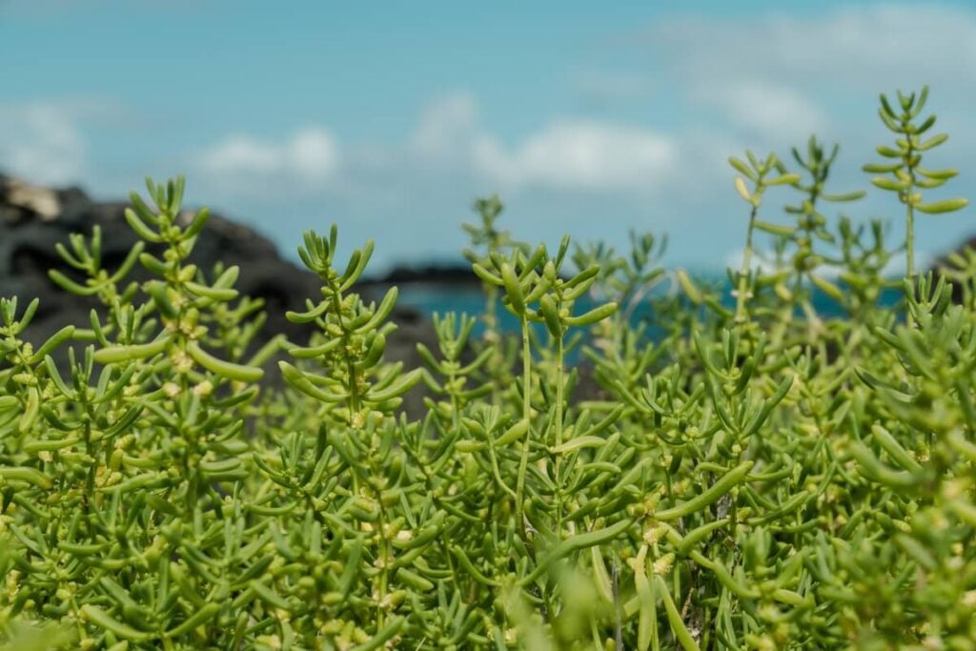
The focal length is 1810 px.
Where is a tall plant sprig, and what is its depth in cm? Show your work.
Location: (520, 308)
Opposite edges: (517, 249), (520, 522)
Apparent size = √((520 - 517)² + (522 - 249)²) = 273 px
Real size ≈ 11.9 cm
Distance = focal length × real size / apparent size = 1810 × 11.9 / 273 = 78.9 cm
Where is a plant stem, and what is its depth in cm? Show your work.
Location: (525, 417)
Opposite edges: (519, 525), (525, 316)
Apparent size = √((525 - 519)² + (525 - 316)²) = 209 px
Real size ≈ 9.1 cm
Distance = focal length × real size / apparent size = 1810 × 9.1 / 209 = 78.8 cm
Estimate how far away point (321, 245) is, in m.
0.789
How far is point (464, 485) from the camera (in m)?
0.892
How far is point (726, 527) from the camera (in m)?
0.877
